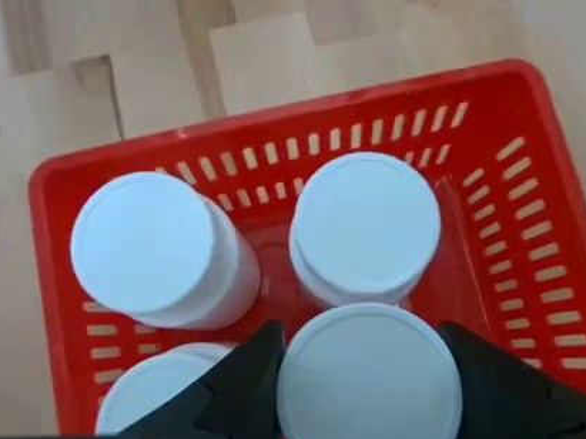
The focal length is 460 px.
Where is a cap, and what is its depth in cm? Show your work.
Pixel: (141, 235)
Edge pixels: (109, 308), (174, 178)
Apparent span = sqrt((174 - 109)^2 + (308 - 178)^2) = 145 px
True span ≈ 3.5 cm
Distance from the camera = focal length * true span / apparent span = 460 * 3.5 / 145 = 11.1 cm
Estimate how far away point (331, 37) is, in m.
0.20
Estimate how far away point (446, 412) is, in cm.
8.6
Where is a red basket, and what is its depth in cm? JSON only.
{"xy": [516, 282], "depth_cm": 15.7}
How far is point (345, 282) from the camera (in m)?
0.11
